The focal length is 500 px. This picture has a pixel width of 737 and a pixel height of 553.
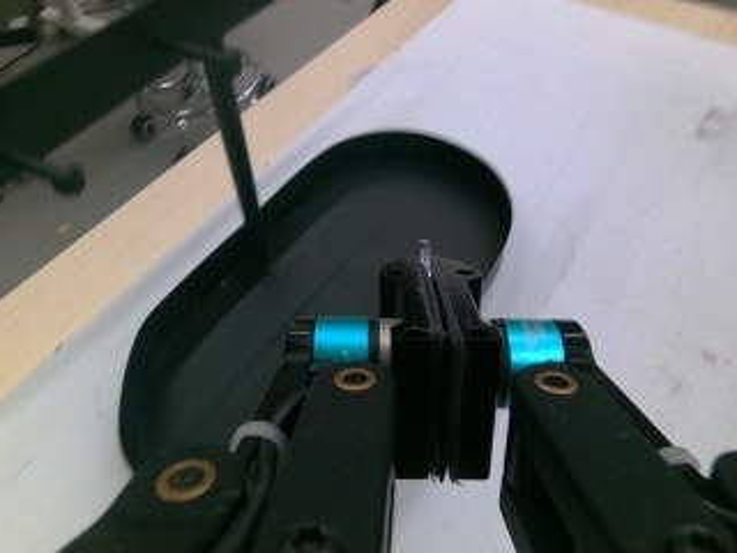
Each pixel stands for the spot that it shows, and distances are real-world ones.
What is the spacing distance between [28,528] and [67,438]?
1.80 inches

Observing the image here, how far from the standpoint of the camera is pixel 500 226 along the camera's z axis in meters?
0.358

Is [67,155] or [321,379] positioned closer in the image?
[321,379]

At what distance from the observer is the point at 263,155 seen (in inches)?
16.93

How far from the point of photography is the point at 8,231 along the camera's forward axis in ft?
4.023

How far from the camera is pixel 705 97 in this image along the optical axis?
456 mm

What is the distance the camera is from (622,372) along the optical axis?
0.978 ft

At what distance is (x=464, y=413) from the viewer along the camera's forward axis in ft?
0.269

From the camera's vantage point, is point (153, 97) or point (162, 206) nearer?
point (162, 206)

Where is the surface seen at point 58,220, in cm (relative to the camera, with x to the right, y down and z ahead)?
(-76.8, -14.0, 124.8)

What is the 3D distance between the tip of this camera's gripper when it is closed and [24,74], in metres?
0.140

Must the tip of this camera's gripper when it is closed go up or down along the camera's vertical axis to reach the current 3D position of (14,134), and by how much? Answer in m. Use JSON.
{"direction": "up", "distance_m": 0.051}

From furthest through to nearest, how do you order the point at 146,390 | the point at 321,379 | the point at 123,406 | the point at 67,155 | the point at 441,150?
the point at 67,155 > the point at 441,150 > the point at 146,390 > the point at 123,406 > the point at 321,379

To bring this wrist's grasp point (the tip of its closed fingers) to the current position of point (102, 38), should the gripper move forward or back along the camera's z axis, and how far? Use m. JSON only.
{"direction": "forward", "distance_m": 0.053}

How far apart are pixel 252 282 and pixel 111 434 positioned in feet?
0.395

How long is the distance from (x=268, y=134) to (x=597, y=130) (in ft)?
0.950

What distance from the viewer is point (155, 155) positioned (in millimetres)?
1376

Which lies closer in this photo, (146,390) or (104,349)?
(146,390)

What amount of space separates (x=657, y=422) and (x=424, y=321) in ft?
0.849

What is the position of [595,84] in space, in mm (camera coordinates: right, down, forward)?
(217, -184, 471)

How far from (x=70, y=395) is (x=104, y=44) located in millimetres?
215

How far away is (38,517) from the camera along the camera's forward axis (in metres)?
0.258

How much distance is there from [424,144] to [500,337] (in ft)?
1.069

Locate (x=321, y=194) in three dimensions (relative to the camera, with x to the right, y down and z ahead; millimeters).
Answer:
(-35, -62, 378)

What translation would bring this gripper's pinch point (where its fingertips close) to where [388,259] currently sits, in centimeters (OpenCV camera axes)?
(0.2, -1.9, 23.5)

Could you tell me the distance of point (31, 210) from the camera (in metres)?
1.266

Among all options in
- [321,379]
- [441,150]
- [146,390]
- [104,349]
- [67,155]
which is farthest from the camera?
[67,155]
